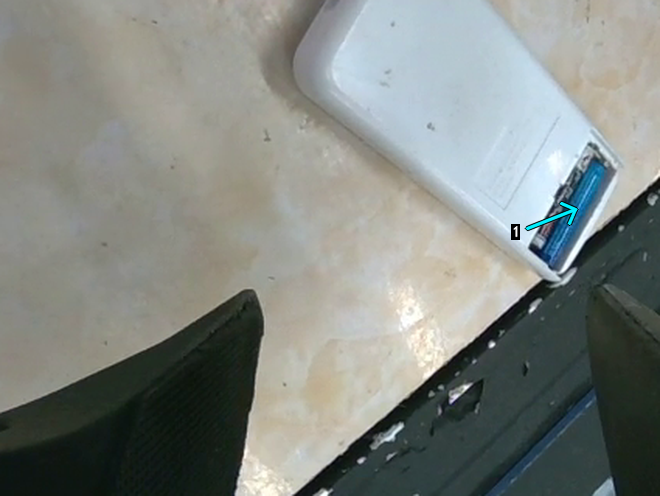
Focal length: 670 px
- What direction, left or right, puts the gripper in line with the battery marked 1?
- right
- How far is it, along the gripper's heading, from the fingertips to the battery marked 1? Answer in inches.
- approximately 3.1 inches
